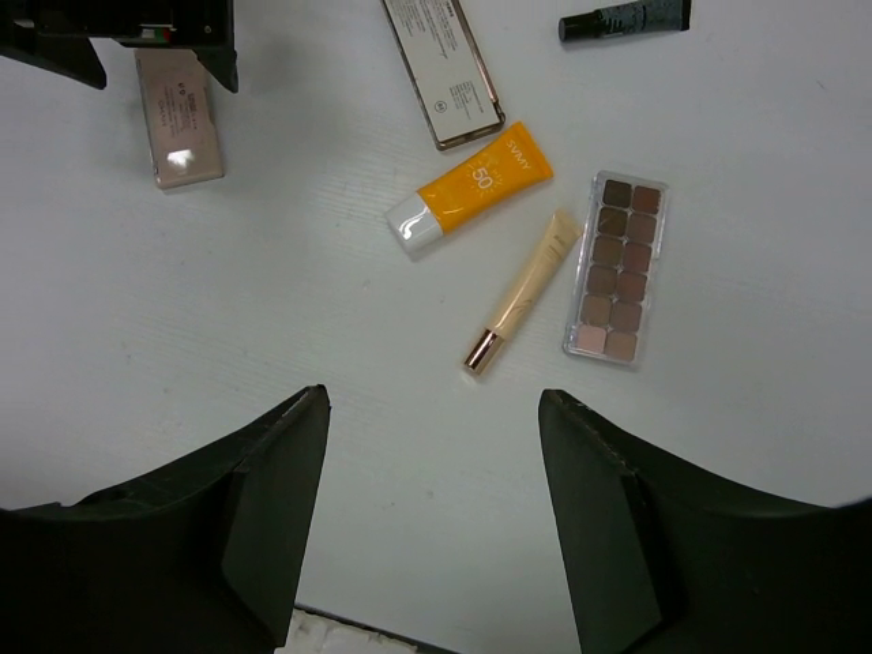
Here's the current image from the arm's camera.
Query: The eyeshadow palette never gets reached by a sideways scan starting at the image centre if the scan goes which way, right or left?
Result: Left
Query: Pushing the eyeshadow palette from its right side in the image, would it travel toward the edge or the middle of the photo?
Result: The middle
